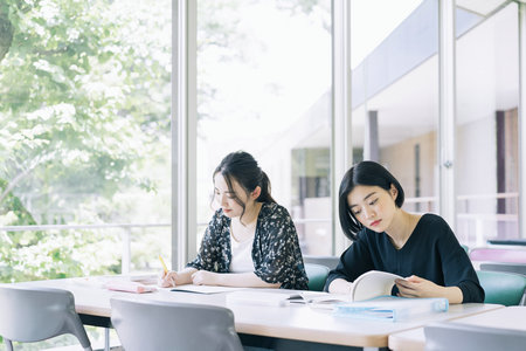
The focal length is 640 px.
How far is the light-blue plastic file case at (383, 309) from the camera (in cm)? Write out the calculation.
Endpoints: (333, 309), (448, 309)
Physical span ~ 31.4 cm
Span in the image = 448 - 333 = 115 px
Distance = focal length * physical span / span in the image = 640 * 31.4 / 115 = 174.7 cm
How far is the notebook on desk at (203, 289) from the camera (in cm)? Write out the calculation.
Endpoints: (169, 291), (245, 288)
Physical span ~ 28.5 cm
Span in the image = sqrt((245 - 169)**2 + (291 - 288)**2) = 76 px
Distance = focal length * physical span / span in the image = 640 * 28.5 / 76 = 240.0 cm
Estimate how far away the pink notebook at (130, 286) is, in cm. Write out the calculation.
Endpoints: (105, 284), (155, 289)
Physical span ~ 19.0 cm
Span in the image = sqrt((155 - 105)**2 + (289 - 284)**2) = 50 px
Distance = focal length * physical span / span in the image = 640 * 19.0 / 50 = 243.2 cm
